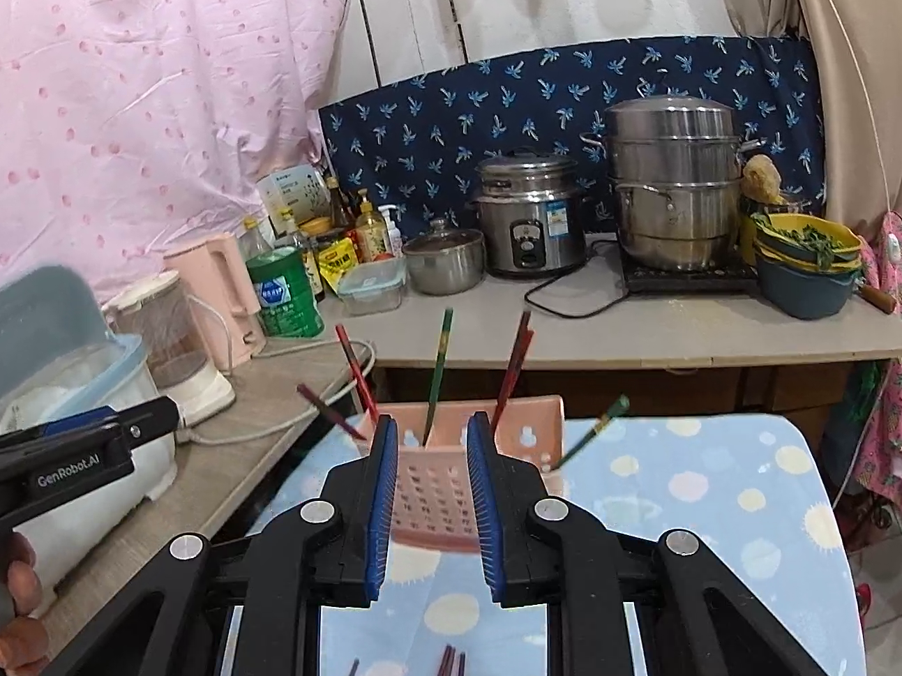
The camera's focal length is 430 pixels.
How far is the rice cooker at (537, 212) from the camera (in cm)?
96.2
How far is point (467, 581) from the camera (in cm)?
36.9
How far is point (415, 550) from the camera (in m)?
0.419
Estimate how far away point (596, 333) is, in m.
0.691
